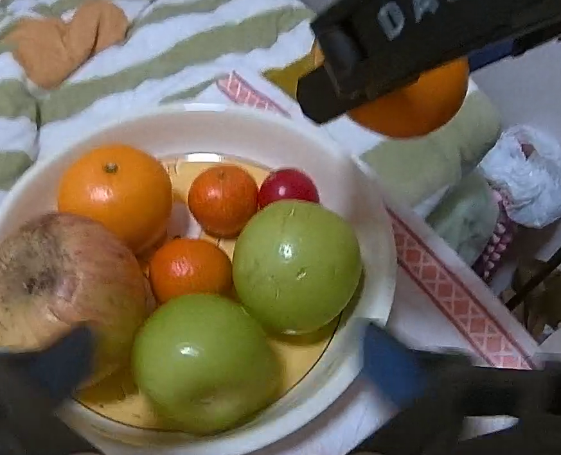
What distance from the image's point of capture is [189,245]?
0.206 meters

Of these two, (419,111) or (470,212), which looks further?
(470,212)

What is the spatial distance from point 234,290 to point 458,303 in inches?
4.36

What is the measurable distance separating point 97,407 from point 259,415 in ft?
0.238

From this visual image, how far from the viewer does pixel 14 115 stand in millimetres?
581

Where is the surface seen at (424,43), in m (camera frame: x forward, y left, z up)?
(0.080, -0.027, 0.033)

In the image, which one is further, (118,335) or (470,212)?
(470,212)

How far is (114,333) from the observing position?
6.59 inches

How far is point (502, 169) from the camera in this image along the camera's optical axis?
0.675m

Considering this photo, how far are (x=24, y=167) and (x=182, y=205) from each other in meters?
0.395

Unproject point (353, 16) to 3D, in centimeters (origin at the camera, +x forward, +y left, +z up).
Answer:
(8.8, -1.5, 4.1)

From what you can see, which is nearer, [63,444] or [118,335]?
[63,444]

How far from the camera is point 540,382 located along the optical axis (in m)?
0.090

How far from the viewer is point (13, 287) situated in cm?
16.1

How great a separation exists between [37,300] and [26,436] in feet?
0.336

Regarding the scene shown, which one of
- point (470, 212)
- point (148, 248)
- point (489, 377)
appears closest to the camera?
point (489, 377)

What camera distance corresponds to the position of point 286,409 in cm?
17.2

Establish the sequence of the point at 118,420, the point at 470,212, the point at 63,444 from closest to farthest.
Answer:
the point at 63,444, the point at 118,420, the point at 470,212

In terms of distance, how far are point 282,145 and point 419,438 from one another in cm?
21.5

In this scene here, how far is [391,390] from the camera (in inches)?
4.71

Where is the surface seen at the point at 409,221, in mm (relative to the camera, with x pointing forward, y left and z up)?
(255, -70, 3)

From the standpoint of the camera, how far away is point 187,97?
0.590m
